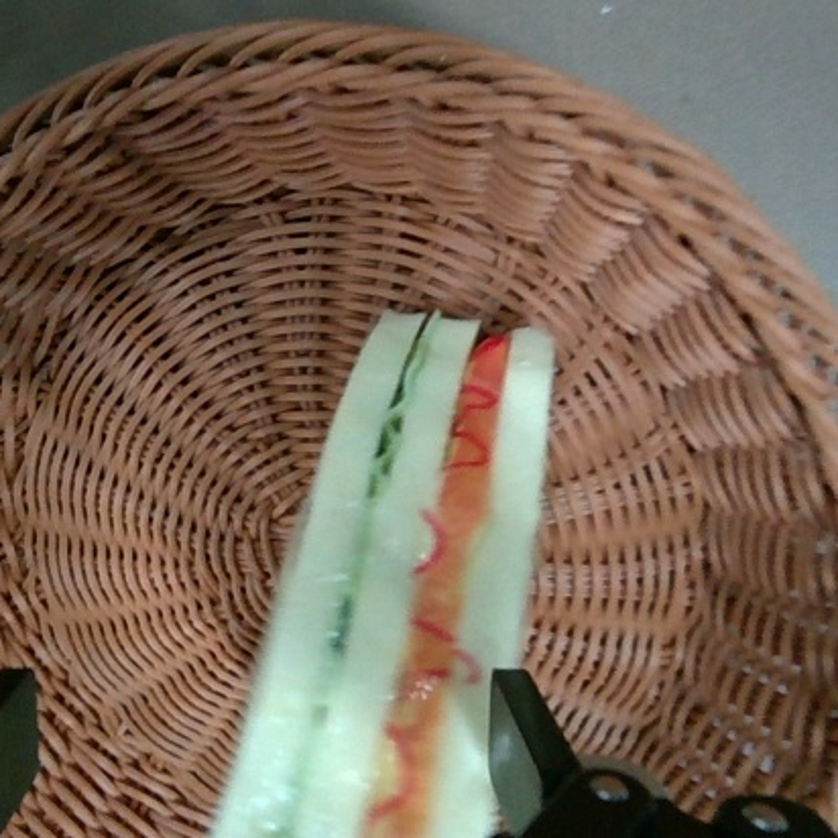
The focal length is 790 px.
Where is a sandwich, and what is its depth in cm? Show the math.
Position in the image: (405, 619)
Endpoints: (283, 570), (526, 607)
Span in the image = sqrt((526 - 283)^2 + (607 - 570)^2) = 246 px
True span ≈ 4.9 cm
Depth = focal length * true span / span in the image = 790 * 4.9 / 246 = 15.7 cm
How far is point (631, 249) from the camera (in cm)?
19.3
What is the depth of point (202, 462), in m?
0.249
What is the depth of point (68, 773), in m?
0.253
